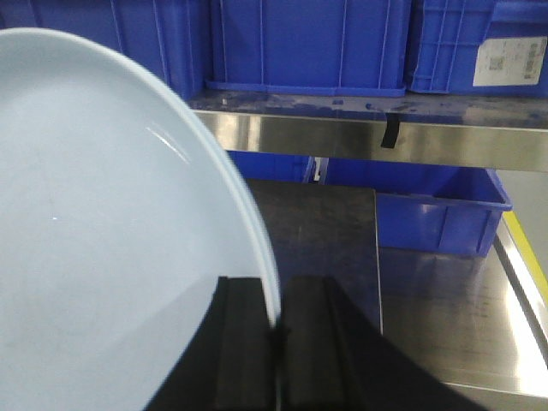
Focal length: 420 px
1. Is the spot at pixel (141, 122) or the white label at pixel (509, 62) the nearer one?
The spot at pixel (141, 122).
2. What's the z-distance of the spot at pixel (341, 157) from the camera (centimeters)?
Roughly 60 centimetres.
3. In the actual world, the white label at pixel (509, 62) is how far from the spot at pixel (341, 157) (centimeters)?
Roughly 33 centimetres.
4. From this vantage point, how far off is the spot at pixel (312, 378) (centimeters)?
Roughly 8 centimetres.
5. From the camera's point of view, is the spot at pixel (38, 342) or the spot at pixel (467, 191) farther away?
The spot at pixel (467, 191).
6. closest to cam between the spot at pixel (104, 238) and the spot at pixel (430, 321)?
The spot at pixel (104, 238).
7. Could you tell me how far apart the spot at pixel (104, 238) and the spot at pixel (38, 342) really are (centimeters)?
Roughly 5 centimetres.
8. How far is the spot at pixel (430, 321) to the spot at pixel (312, 378) (centimeters)?
Roughly 97 centimetres.
